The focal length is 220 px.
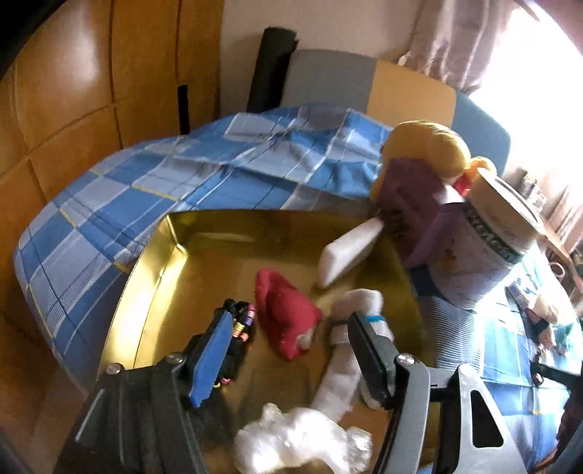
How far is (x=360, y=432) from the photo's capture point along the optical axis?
0.113m

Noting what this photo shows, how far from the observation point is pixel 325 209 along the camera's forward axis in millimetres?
350

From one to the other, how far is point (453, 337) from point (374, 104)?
890mm

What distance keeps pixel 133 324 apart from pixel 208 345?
0.507 feet

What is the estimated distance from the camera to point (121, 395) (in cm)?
4.9

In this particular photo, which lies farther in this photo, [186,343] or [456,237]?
[456,237]

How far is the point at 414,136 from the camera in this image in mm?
258

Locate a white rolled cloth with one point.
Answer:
[350,350]

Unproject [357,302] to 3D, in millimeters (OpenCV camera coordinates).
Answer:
(58, 41, 181)

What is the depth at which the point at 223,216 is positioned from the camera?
0.860 ft

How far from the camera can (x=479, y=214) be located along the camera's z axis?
0.186 m

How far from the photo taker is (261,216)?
26.3cm

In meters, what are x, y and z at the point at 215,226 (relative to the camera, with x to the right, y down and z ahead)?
(-0.092, -0.036, 0.271)

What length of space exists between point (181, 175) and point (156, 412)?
448 millimetres

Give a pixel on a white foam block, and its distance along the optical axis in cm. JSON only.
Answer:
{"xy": [346, 252], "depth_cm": 21.2}

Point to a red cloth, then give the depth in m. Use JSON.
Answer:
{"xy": [288, 317], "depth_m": 0.182}

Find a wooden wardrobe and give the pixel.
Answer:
(91, 91)

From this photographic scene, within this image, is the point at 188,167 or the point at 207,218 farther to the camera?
the point at 188,167

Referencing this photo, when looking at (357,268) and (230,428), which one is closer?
(230,428)

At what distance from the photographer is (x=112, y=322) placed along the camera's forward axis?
0.468ft

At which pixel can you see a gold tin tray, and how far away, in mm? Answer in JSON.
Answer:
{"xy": [160, 263], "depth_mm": 238}

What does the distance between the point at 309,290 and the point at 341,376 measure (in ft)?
0.348
